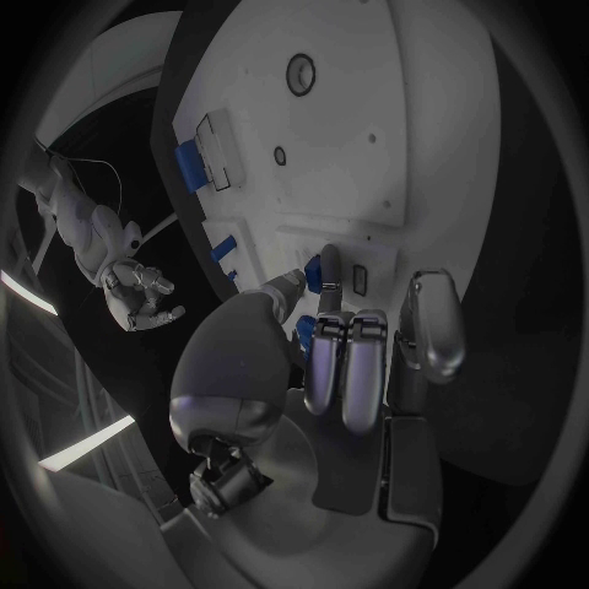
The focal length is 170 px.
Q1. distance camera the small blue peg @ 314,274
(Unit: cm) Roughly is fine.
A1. About 14 cm

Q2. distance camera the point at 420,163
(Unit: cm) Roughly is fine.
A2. About 6 cm

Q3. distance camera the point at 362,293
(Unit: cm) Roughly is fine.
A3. About 13 cm

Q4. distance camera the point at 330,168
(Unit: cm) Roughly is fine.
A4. About 9 cm

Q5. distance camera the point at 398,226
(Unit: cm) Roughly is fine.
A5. About 9 cm

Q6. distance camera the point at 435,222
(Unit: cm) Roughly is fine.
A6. About 8 cm

